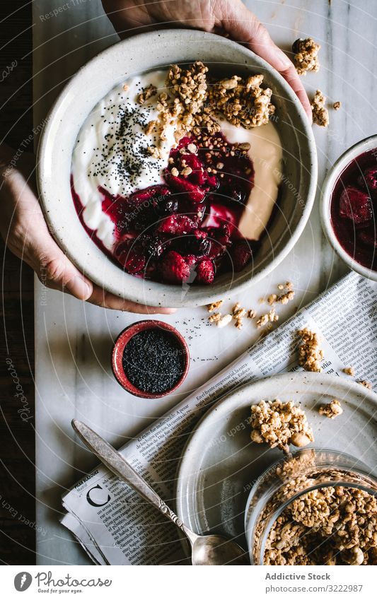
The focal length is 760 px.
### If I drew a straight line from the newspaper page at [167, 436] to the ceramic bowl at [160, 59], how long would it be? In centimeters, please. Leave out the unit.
29.0

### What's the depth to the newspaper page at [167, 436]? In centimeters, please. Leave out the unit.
60.5

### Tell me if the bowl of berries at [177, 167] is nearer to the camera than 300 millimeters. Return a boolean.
false

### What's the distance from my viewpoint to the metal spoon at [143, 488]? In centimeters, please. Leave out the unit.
58.9

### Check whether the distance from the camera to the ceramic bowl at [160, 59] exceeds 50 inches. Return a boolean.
false

